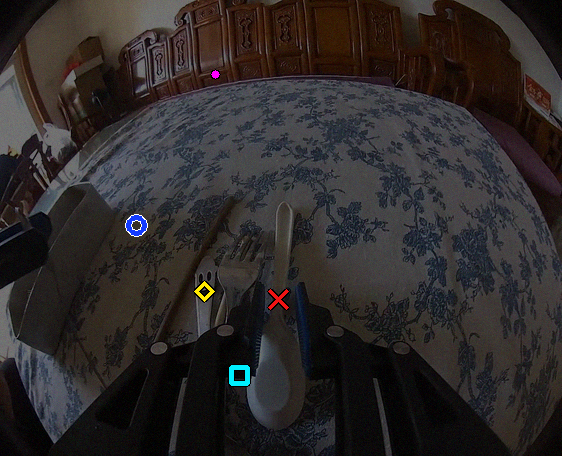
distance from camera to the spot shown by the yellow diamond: 13.8 cm.
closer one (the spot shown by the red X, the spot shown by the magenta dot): The spot shown by the red X.
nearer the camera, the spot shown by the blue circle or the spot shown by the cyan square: The spot shown by the cyan square.
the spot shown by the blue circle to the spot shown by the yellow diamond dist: 12.4 cm.
